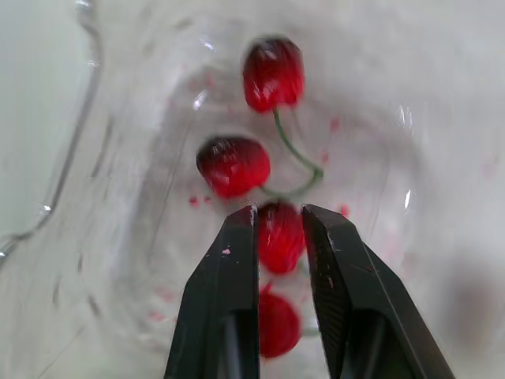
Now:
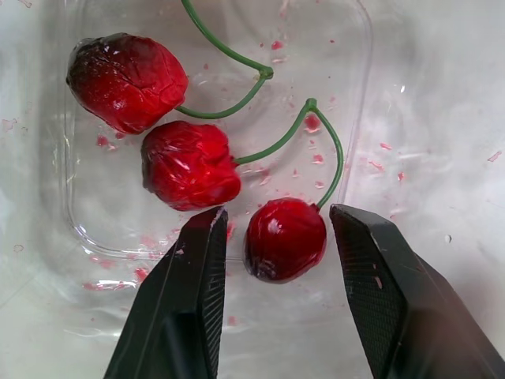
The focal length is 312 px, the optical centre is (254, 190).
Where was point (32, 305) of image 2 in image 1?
[107, 323]
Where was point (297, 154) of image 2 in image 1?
hidden
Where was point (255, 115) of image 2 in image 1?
hidden
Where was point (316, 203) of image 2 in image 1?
hidden
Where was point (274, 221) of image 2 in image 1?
moved
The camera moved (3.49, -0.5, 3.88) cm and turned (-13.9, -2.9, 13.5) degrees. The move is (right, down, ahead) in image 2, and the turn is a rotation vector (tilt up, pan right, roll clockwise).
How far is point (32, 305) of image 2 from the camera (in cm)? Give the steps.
Match in image 1: (107, 323)
Lens distortion: small
Corrected for the turn = (107, 323) rotated by (13.9, 2.9, -13.5) degrees = (159, 265)
Disparity in x = 159 - 32 = 127 px
Pixels from centre = 159 - 254 = -95 px
Depth = (focal length * move right - pixels from centre * move ahead) / disparity = (312 * 3.49 - (-95) * 3.88) / 127 = (1088.88 - (-368.6)) / 127 = 1457.48 / 127 = 11.5 cm
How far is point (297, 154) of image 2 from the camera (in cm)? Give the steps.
Match in image 1: hidden, so can't triangulate
Depth by eye ~ 11.2 cm
